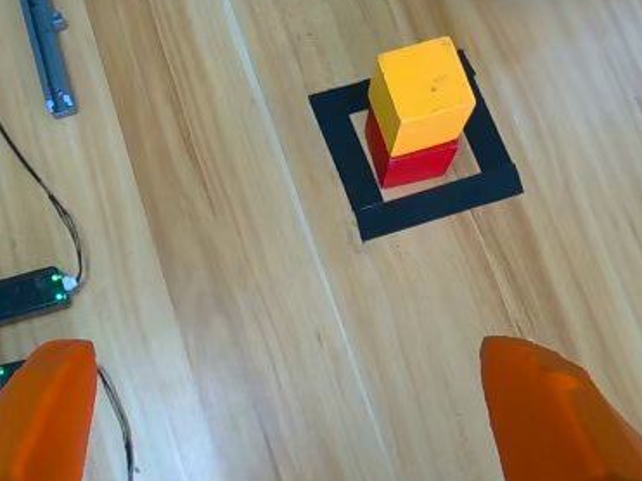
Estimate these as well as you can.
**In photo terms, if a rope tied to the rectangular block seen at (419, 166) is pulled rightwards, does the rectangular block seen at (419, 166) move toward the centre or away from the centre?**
away from the centre

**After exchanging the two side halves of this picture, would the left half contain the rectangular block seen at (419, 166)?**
yes

